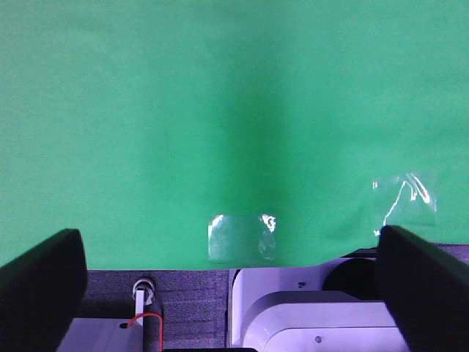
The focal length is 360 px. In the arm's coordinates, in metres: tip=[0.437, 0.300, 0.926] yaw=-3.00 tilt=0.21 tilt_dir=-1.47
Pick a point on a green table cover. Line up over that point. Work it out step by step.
Green table cover: pixel (305, 121)
Going straight down, the gripper lands at: (226, 162)
Gap right in the picture: about 0.068 m
Gap up in the picture: about 0.036 m
Picture right, in the arm's axes = (cos(yaw), sin(yaw)) = (cos(-3.00), sin(-3.00)) = (-0.990, -0.141)
Picture up, in the arm's axes = (-sin(yaw), cos(yaw)) = (0.141, -0.990)
Move = gap right * picture right + gap up * picture up = 0.068 * (-0.990, -0.141) + 0.036 * (0.141, -0.990) = (-0.062, -0.045) m
New position = tip + move = (0.437, 0.300) + (-0.062, -0.045) = (0.375, 0.255) m
Distance to move = sqrt((-0.062)^2 + (-0.045)^2) = 0.077 m
Lined up before the move (within 0.02 m)? 0.077 >= 0.02, so no
